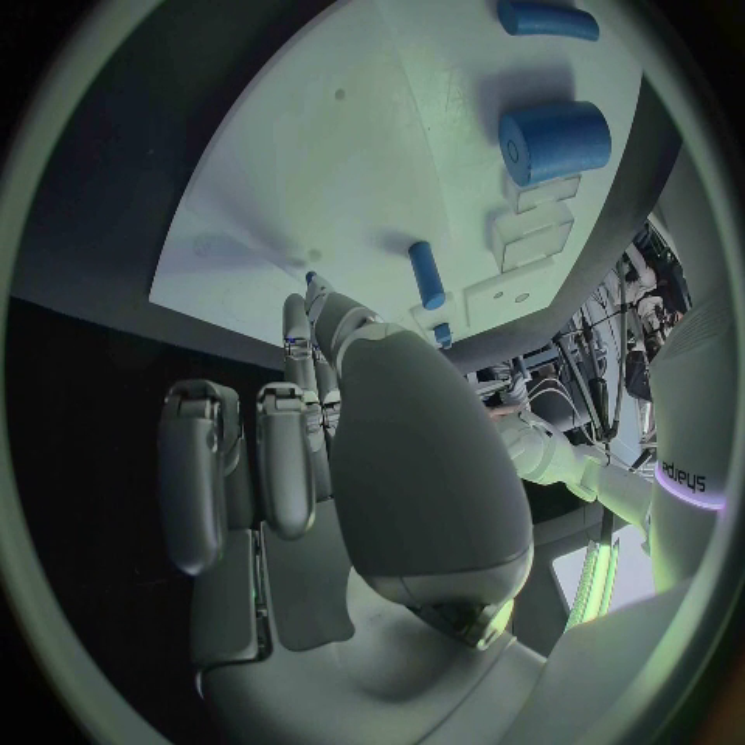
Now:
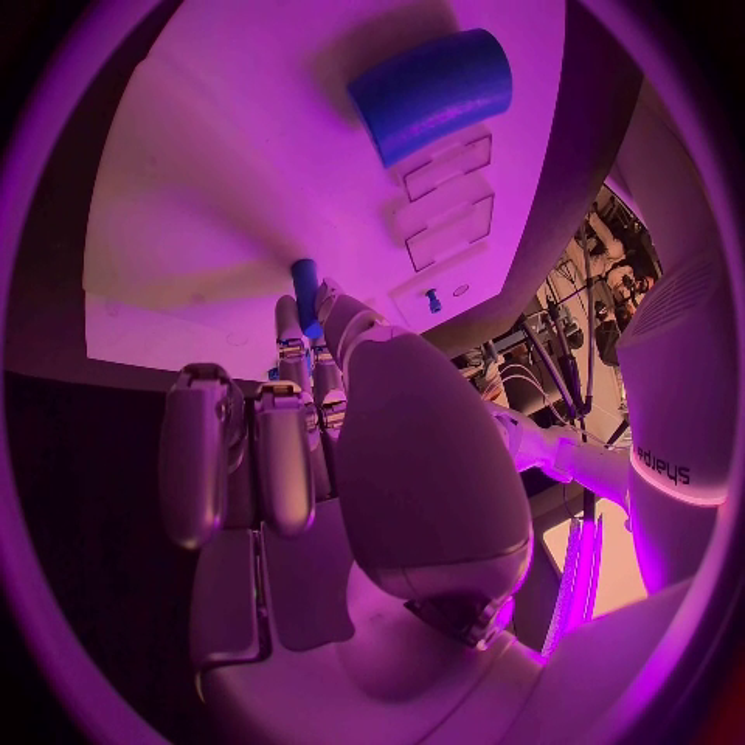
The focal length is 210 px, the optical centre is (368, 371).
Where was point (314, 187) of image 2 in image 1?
[447, 179]
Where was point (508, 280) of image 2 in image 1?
[557, 295]
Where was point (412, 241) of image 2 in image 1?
[509, 246]
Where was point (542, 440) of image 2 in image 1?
[571, 456]
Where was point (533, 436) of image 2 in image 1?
[564, 451]
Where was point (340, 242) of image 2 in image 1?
[447, 234]
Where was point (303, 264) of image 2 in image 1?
[416, 246]
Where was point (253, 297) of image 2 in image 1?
[354, 267]
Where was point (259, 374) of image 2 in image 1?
hidden
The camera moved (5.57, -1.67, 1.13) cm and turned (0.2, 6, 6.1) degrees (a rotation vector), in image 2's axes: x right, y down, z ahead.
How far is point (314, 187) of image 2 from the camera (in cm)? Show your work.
Match in image 1: (447, 179)
Lens distortion: too large to triangulate
Depth by eye ~ 9.3 cm
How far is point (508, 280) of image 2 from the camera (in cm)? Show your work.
Match in image 1: (557, 295)
Lens distortion: too large to triangulate
Depth by eye ~ 27.8 cm
